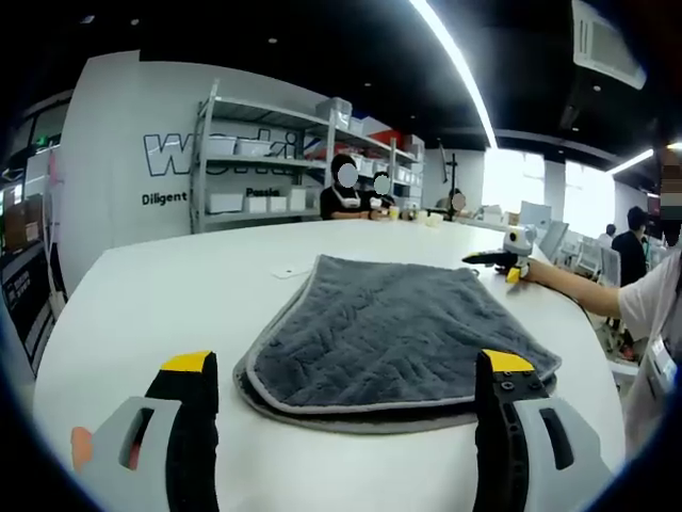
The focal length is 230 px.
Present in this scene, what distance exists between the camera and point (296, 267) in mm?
462

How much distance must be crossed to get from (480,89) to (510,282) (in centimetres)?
366.6

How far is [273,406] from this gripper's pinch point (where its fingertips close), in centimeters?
7.7

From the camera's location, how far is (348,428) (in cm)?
12.2

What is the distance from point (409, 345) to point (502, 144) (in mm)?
5980

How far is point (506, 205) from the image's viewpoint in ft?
14.184

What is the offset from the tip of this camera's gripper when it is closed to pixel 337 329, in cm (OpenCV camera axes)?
(-0.5, 2.6, 10.2)

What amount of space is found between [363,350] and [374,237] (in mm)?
693

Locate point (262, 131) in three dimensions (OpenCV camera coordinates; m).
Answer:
(-1.020, -1.536, 2.369)

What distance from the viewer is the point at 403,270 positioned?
0.422 metres

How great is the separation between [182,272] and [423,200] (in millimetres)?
5639

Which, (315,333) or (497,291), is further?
(497,291)

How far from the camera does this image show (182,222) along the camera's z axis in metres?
1.941

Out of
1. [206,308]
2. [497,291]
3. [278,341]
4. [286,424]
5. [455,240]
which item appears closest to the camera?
[286,424]

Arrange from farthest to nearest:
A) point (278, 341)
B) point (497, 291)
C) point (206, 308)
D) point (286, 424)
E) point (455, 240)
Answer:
point (455, 240), point (497, 291), point (206, 308), point (278, 341), point (286, 424)

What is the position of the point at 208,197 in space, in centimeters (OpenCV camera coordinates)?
(-136.0, -57.4, 190.2)

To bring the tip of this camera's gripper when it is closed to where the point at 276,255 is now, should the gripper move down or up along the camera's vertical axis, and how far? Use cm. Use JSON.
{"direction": "up", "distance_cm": 5.1}

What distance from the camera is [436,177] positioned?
5.085 meters

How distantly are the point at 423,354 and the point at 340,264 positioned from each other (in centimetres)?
26.1

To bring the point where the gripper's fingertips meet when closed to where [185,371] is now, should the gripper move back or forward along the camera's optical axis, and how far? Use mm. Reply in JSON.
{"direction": "back", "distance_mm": 53}

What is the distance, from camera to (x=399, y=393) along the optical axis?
0.462 feet

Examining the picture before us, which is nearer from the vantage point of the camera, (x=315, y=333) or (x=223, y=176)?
(x=315, y=333)

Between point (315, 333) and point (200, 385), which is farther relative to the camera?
point (315, 333)

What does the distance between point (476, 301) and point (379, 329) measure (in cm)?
16.5

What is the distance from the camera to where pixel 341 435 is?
0.390 feet

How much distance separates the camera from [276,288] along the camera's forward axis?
35.4 centimetres

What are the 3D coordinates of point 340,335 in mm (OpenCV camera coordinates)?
(-4, 79, 215)
